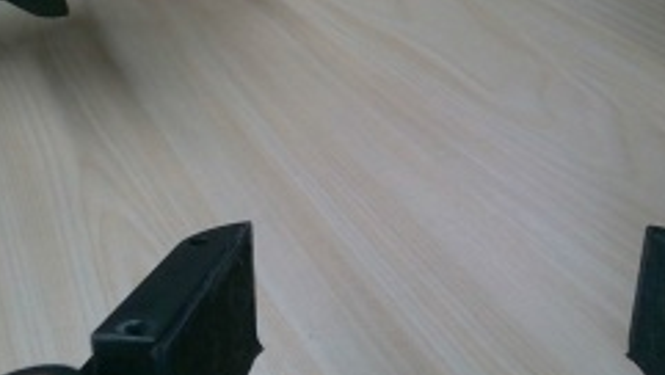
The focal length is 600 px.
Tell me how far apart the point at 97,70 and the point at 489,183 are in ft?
0.745

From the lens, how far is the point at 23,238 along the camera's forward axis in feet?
0.864

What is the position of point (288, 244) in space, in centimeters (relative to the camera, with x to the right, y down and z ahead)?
(-1.6, 2.1, 22.6)

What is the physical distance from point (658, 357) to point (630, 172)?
137mm

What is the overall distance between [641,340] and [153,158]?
23.0cm

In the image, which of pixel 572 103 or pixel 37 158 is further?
pixel 37 158

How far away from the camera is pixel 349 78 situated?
0.926 ft

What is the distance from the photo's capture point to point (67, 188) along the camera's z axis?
0.911 ft

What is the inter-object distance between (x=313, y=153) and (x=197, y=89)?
8.4cm

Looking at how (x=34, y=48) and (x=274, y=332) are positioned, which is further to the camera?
(x=34, y=48)

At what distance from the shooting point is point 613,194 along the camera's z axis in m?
0.204

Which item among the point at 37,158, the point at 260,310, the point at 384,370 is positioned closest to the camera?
the point at 384,370

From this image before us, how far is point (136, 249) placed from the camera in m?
0.243

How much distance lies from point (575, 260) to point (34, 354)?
7.56 inches

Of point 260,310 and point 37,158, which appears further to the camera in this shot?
point 37,158

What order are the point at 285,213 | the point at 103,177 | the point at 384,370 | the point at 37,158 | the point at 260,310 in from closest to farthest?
1. the point at 384,370
2. the point at 260,310
3. the point at 285,213
4. the point at 103,177
5. the point at 37,158

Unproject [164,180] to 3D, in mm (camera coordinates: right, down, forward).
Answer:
(-72, -3, 266)

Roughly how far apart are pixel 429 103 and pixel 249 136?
8.0 centimetres

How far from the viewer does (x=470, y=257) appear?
20.2cm

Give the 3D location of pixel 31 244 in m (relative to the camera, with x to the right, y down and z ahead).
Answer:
(-0.125, 0.024, 0.260)

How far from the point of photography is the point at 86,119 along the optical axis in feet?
1.016

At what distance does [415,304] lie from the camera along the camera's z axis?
0.640 ft

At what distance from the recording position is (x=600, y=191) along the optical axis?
206 mm
